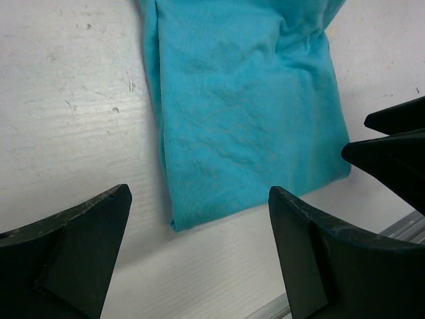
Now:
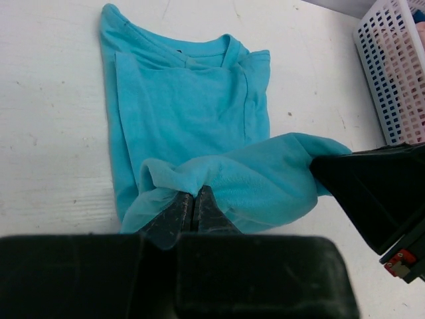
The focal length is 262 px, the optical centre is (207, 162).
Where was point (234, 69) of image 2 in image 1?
out of view
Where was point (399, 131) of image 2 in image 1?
out of view
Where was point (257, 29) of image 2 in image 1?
out of view
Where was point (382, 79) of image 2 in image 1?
out of view
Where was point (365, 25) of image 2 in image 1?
out of view
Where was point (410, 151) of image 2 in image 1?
moved
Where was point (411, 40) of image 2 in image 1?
out of view
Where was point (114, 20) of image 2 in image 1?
out of view
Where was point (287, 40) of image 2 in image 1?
out of view
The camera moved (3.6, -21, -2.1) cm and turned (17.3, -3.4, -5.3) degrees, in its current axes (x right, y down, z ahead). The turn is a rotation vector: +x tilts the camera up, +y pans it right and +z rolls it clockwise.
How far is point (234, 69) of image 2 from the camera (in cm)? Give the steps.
In image 1: out of view, so can't triangulate
Depth ≈ 33.5 cm
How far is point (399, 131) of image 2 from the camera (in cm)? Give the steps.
In image 1: out of view, so can't triangulate
Depth ≈ 41.5 cm
